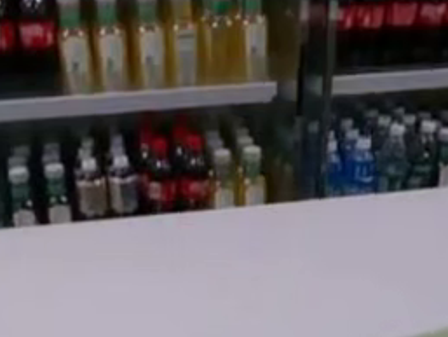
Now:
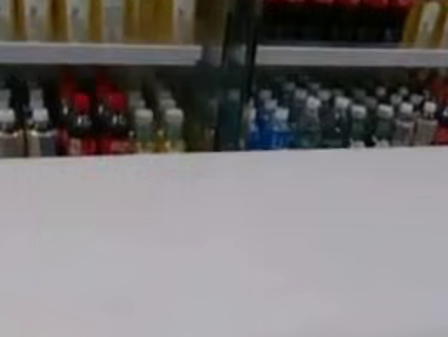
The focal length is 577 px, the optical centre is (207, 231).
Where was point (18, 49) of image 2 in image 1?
[98, 101]
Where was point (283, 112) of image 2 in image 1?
[365, 141]
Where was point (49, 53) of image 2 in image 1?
[127, 101]
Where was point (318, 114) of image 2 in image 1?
[403, 140]
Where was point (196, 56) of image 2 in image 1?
[271, 92]
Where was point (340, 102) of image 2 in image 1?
[427, 125]
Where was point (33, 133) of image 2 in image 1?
[115, 180]
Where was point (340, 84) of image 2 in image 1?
[426, 107]
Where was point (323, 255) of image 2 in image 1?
[394, 315]
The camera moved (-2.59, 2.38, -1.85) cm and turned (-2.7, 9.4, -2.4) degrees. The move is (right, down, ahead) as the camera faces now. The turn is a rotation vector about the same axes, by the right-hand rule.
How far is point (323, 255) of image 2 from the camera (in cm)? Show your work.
Same point in image 1: (394, 315)
Lens distortion: small
Without the rotation = (394, 315) rotated by (2.7, -9.4, 2.4) degrees = (290, 290)
Shift in y = 290 − 255 = 35 px
Pixels from centre = 290 − 231 = 59 px
Depth = (focal length × move down − pixels from centre × move ahead) / shift = (577 × 2.38 − 59 × (-1.85)) / 35 = (1373.26 − (-109.15)) / 35 = 1482.41 / 35 = 42.4 cm
